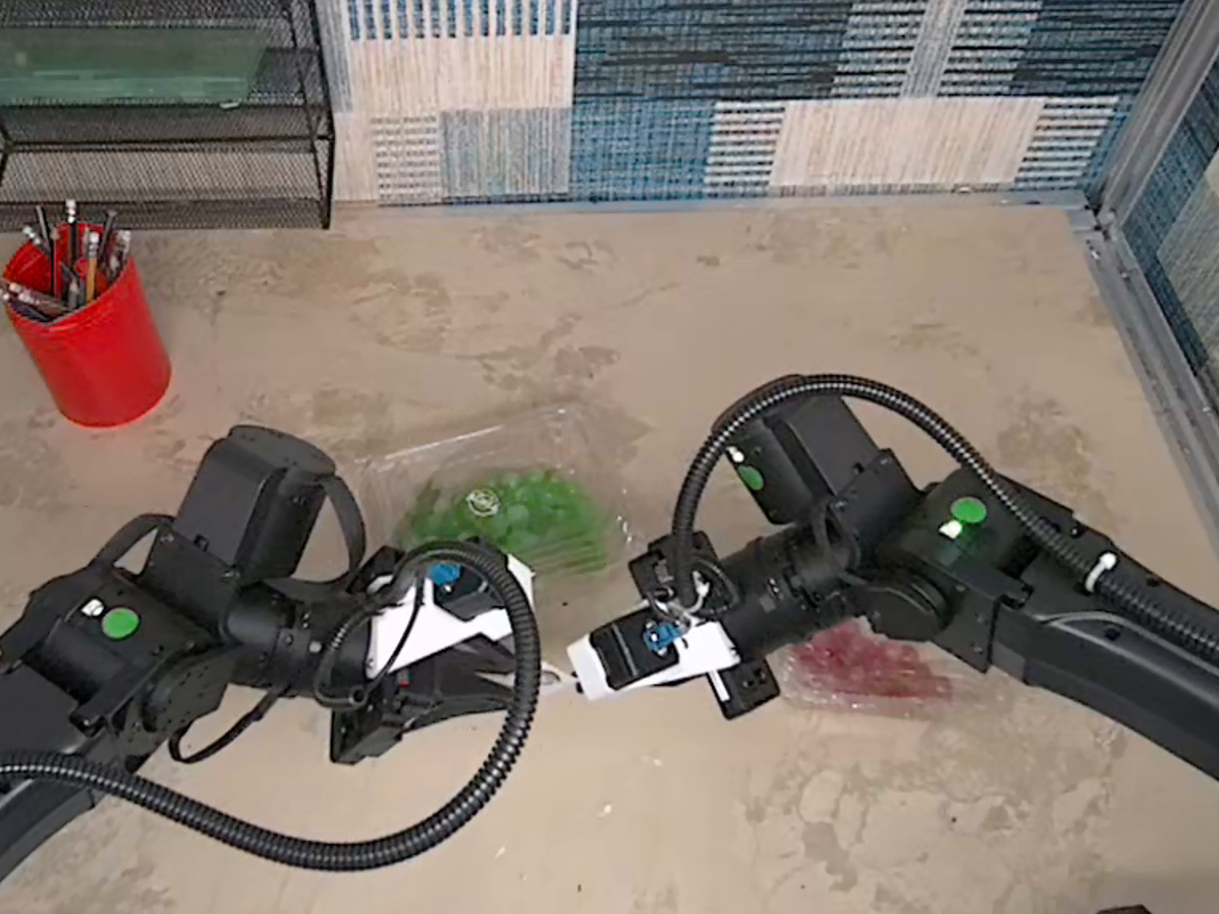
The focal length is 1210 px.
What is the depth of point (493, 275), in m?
1.19
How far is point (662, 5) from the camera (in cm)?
109.8
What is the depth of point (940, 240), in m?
1.21
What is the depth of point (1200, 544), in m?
1.00
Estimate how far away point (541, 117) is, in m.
1.20
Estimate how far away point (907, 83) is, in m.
1.18
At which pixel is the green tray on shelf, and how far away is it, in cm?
(8, 66), 100.0 cm
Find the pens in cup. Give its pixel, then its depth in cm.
(67, 267), 101.1 cm
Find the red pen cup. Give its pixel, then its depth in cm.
(80, 308), 97.2 cm
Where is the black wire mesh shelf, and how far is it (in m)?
(63, 39), 1.092 m
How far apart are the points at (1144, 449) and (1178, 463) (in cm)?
2.9
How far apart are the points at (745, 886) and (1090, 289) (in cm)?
67.2
